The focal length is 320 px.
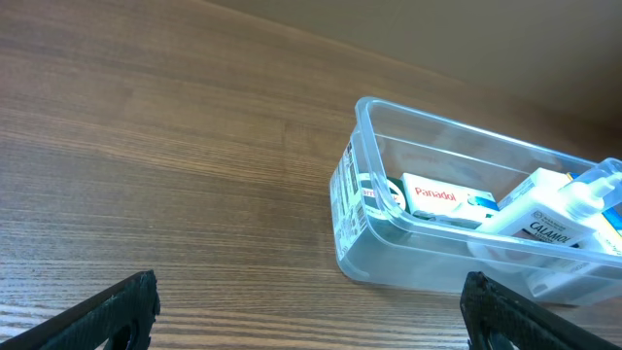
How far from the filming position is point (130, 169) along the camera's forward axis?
26.1 cm

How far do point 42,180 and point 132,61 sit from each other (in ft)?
0.600

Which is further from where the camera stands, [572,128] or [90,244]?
[572,128]

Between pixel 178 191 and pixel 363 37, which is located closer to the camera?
pixel 178 191

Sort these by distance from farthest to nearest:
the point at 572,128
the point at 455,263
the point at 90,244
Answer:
1. the point at 572,128
2. the point at 455,263
3. the point at 90,244

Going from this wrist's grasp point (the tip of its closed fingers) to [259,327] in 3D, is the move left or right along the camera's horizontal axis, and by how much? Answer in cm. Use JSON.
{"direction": "left", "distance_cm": 3.5}

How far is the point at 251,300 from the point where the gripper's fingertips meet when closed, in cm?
14.5

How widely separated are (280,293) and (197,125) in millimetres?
188

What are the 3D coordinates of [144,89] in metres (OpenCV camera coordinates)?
(-0.178, -0.090, 0.330)

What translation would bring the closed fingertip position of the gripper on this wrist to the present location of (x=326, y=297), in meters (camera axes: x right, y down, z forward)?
(0.011, 0.060, 0.148)

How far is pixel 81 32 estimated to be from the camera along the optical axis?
35.9 centimetres

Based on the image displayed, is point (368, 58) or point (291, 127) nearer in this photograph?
point (291, 127)

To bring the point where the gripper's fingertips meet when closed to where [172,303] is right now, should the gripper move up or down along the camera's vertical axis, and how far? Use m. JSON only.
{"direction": "down", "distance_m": 0.050}

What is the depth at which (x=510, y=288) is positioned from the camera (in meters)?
0.274

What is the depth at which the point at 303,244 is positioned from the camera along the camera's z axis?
26.8 centimetres

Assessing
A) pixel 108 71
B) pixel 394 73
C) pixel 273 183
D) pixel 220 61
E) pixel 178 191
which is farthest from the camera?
pixel 394 73

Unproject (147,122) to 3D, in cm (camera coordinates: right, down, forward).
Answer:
(-15.9, -5.1, 30.1)

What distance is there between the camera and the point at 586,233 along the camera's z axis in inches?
9.98

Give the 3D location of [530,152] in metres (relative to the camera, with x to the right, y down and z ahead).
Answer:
(0.219, -0.024, 0.315)

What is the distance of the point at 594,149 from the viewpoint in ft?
2.184

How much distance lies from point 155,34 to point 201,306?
35.9 cm

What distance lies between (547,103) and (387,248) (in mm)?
759

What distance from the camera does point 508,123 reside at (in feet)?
1.970

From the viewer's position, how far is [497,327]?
78mm

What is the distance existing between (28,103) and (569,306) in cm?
54.9

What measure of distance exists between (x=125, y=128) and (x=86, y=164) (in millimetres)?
52

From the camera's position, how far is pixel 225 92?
0.372 metres
